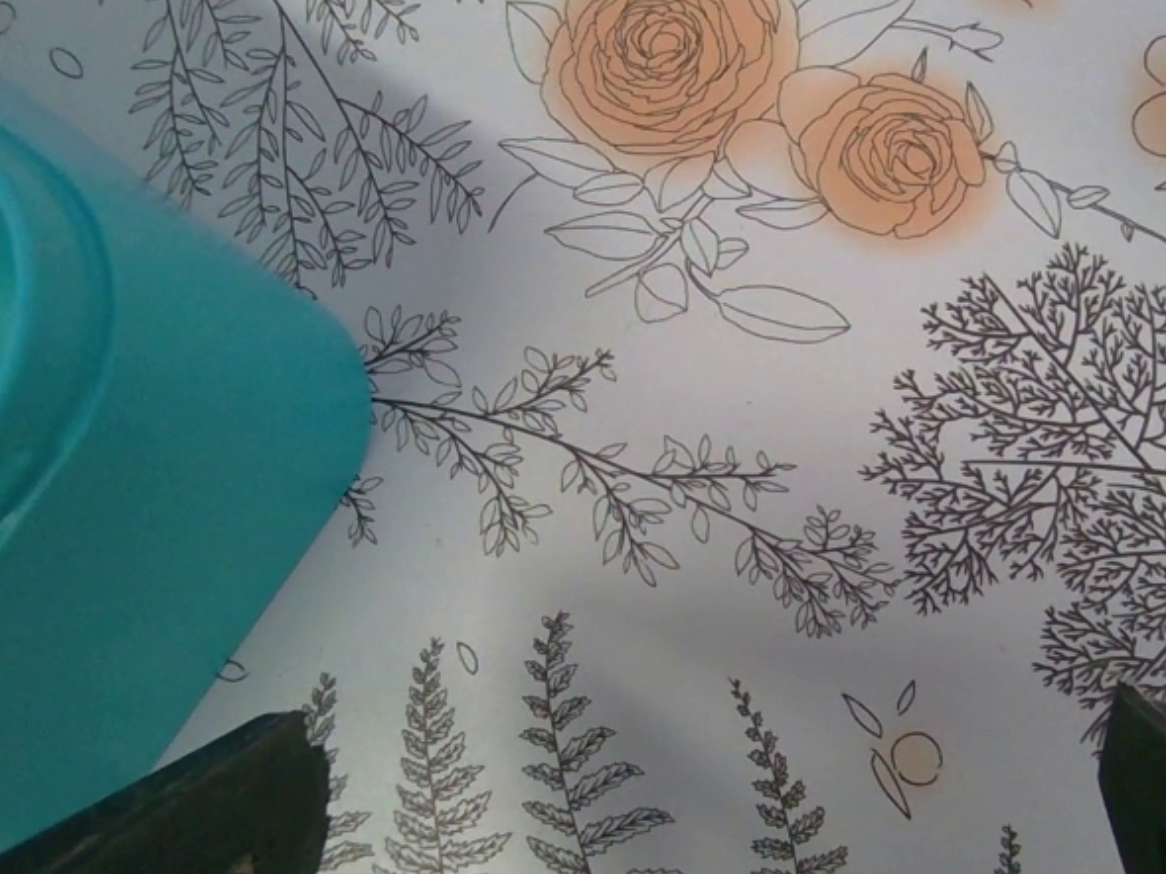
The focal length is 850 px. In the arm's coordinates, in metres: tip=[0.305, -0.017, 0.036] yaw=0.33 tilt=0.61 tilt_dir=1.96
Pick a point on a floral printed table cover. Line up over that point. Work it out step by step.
Floral printed table cover: pixel (1058, 469)
Going straight down, the gripper lands at: (741, 721)
Gap right in the picture ≈ 0.047 m
Gap up in the picture ≈ 0.036 m
Picture right, in the arm's axes = (cos(yaw), sin(yaw)) = (cos(0.33), sin(0.33)) = (0.946, 0.324)
Picture up, in the arm's axes = (-sin(yaw), cos(yaw)) = (-0.324, 0.946)
Move = gap right · picture right + gap up · picture up = 0.047 · (0.946, 0.324) + 0.036 · (-0.324, 0.946) = (0.033, 0.049) m
New position = tip + move = (0.305, -0.017) + (0.033, 0.049) = (0.338, 0.032) m
Distance to move = √(0.033² + 0.049²) = 0.059 m
Lined up already (within 0.02 m)? 0.059 ≥ 0.02, so no
